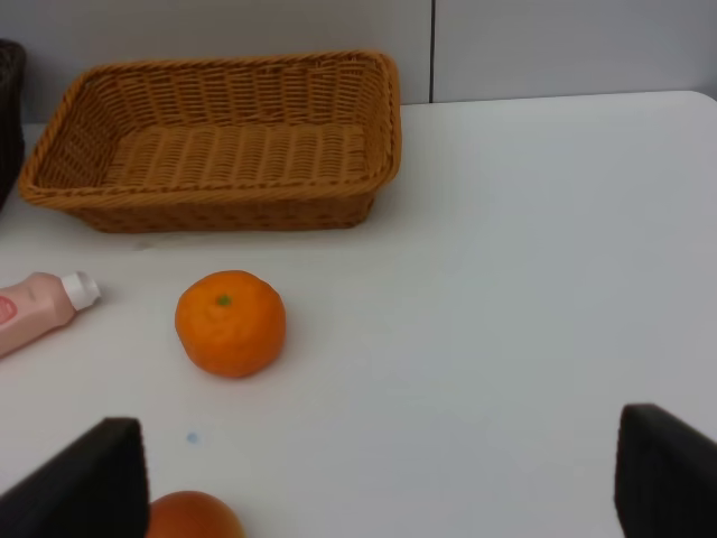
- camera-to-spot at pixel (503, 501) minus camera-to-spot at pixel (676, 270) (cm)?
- Around -12 cm
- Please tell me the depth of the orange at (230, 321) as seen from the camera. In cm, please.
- Around 42 cm
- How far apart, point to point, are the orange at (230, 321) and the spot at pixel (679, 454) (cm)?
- Around 35 cm
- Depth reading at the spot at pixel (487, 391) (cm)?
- Around 44 cm
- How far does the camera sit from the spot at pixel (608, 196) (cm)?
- Around 57 cm
